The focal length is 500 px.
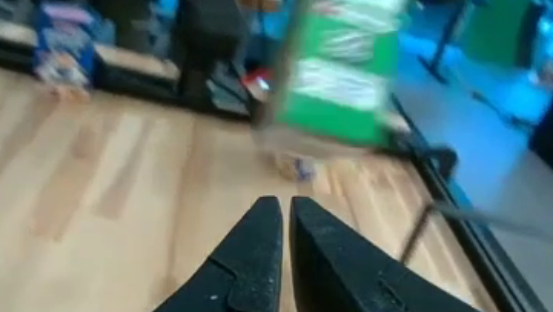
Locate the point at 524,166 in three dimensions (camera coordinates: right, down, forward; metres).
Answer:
(1.786, 0.075, 3.745)

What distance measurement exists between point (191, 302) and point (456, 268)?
0.605m

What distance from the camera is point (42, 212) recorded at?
1.679 feet

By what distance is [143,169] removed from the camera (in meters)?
0.643

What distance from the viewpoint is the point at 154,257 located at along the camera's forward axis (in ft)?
1.656

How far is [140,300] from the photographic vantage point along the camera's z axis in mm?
449

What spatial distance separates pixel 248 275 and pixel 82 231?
0.479 meters

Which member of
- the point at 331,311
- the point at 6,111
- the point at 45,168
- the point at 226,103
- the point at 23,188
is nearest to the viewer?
the point at 331,311

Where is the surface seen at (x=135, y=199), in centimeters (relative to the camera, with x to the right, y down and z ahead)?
(-16.5, 5.0, 58.0)

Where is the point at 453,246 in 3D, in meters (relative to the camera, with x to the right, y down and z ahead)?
(0.225, 0.115, 0.661)

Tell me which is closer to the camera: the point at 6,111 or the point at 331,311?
the point at 331,311

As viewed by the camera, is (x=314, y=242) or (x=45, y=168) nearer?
(x=314, y=242)

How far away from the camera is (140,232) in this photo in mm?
533

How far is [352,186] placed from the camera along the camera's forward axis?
72.4 centimetres

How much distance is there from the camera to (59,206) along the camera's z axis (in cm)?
52.7

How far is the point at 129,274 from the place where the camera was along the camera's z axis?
47.3cm

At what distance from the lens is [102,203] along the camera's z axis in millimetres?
555

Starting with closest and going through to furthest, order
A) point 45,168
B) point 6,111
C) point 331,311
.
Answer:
point 331,311
point 45,168
point 6,111

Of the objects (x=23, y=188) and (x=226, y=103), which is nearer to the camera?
(x=23, y=188)

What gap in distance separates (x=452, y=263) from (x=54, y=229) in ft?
1.492

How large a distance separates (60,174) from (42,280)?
6.90 inches

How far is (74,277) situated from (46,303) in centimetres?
3.8
